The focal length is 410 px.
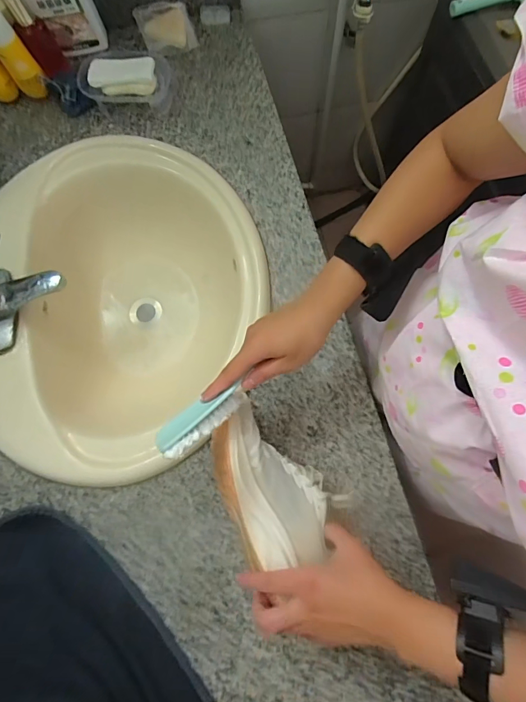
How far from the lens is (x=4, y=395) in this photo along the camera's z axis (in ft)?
1.974

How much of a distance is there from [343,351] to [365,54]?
31.18 inches

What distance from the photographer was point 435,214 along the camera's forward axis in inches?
15.50

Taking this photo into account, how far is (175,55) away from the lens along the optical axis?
2.222ft

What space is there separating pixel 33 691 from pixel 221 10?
101.1 cm

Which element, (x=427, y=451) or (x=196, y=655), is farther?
(x=196, y=655)

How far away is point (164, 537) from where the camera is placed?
570 mm

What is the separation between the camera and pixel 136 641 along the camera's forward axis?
55.1 centimetres

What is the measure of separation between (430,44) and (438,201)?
692 millimetres

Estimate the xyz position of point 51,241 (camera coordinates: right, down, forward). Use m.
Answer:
(-0.342, -0.188, 0.680)

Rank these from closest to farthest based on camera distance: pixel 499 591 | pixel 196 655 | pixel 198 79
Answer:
1. pixel 499 591
2. pixel 196 655
3. pixel 198 79

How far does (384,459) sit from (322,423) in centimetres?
9.4

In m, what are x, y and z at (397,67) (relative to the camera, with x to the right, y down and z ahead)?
(0.358, -0.753, 0.937)

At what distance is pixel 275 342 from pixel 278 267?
224mm

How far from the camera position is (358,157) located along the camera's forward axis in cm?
125.1

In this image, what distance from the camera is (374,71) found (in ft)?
3.063

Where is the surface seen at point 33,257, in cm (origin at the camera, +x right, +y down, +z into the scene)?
(-36.6, -16.1, 67.7)

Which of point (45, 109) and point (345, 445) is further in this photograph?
point (45, 109)

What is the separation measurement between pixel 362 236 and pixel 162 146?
0.421m

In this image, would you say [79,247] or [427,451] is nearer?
[427,451]

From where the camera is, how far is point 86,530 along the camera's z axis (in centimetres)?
57.5

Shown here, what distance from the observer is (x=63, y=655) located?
0.544 metres

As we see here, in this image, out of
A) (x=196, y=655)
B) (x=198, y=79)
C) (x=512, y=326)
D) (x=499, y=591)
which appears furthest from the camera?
(x=198, y=79)
